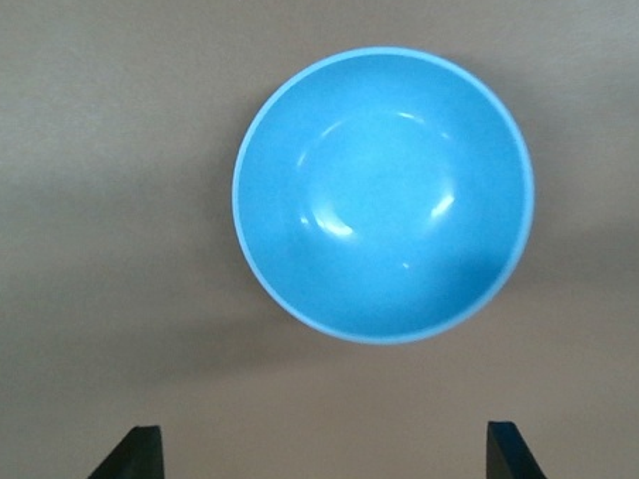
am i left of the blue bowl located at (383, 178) Yes.
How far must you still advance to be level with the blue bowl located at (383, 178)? ~12.9 centimetres.
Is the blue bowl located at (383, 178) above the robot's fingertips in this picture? Yes.
